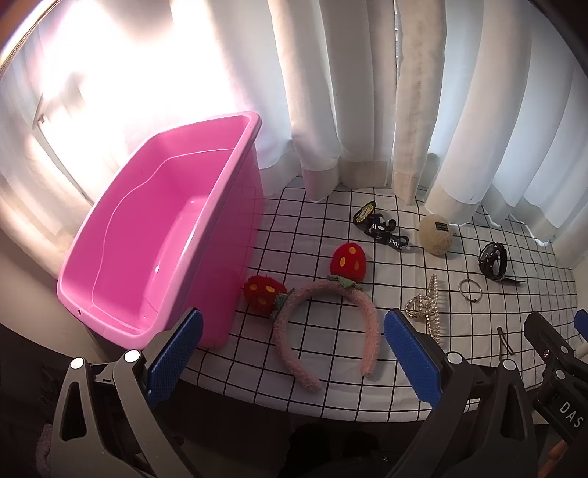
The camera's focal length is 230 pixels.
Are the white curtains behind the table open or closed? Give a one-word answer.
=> Closed
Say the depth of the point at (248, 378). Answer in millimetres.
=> Around 278 mm
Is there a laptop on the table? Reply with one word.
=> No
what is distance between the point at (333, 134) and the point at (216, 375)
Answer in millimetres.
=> Around 425 mm
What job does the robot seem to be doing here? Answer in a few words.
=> Tidying up hair accessories
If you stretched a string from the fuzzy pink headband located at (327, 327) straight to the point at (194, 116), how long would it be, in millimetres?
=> Around 483 mm
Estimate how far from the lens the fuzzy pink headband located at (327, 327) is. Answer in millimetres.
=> Around 311 mm
